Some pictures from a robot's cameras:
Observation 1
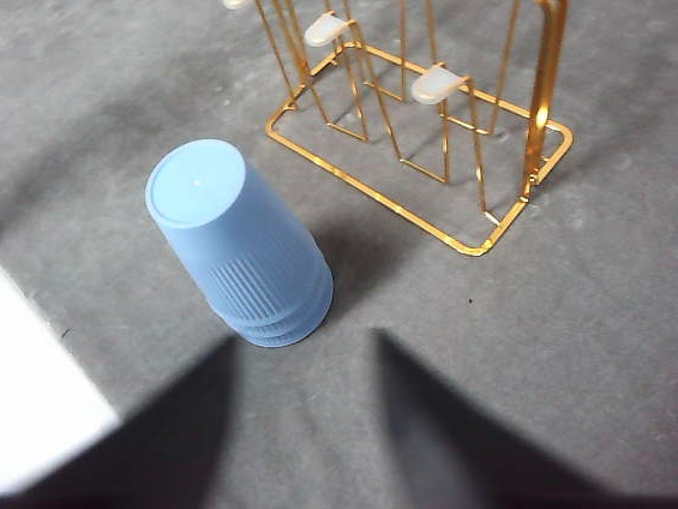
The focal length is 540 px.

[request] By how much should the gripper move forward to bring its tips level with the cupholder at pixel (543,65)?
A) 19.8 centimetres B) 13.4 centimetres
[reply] A) 19.8 centimetres
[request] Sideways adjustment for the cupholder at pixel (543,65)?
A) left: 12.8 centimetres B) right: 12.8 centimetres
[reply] B) right: 12.8 centimetres
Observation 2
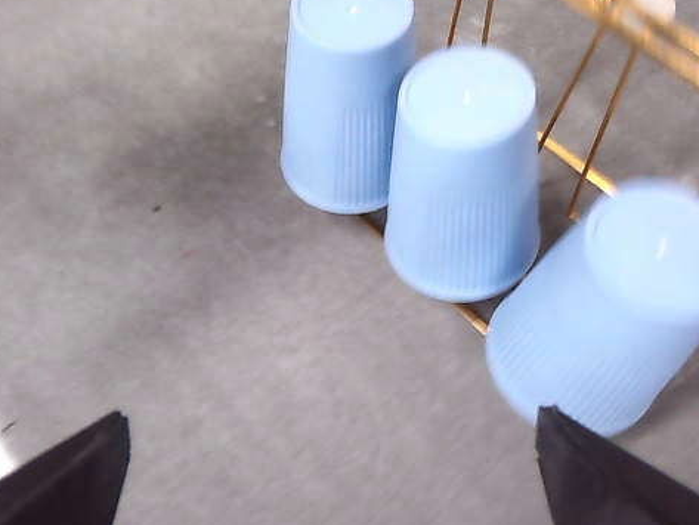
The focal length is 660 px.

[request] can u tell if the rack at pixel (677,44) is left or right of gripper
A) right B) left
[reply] A) right
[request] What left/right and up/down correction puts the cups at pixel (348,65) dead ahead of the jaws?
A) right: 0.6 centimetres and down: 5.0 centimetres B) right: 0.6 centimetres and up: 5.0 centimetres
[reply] B) right: 0.6 centimetres and up: 5.0 centimetres
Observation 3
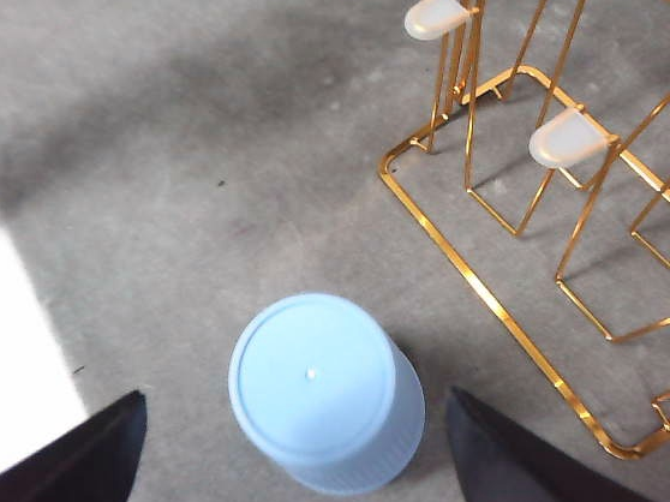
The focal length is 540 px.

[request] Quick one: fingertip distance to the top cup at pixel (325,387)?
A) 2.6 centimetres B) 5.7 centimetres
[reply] B) 5.7 centimetres
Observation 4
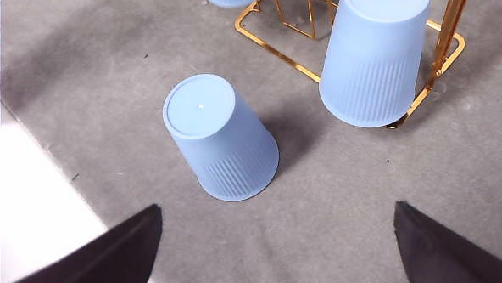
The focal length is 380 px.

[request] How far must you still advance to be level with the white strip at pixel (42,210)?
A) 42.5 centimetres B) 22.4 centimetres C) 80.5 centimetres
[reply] B) 22.4 centimetres
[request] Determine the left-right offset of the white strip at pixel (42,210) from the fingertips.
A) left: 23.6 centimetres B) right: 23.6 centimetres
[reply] A) left: 23.6 centimetres
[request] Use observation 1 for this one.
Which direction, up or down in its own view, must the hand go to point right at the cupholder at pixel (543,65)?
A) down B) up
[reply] B) up
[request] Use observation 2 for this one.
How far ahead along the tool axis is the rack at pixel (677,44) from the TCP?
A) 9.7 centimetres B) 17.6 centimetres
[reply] B) 17.6 centimetres
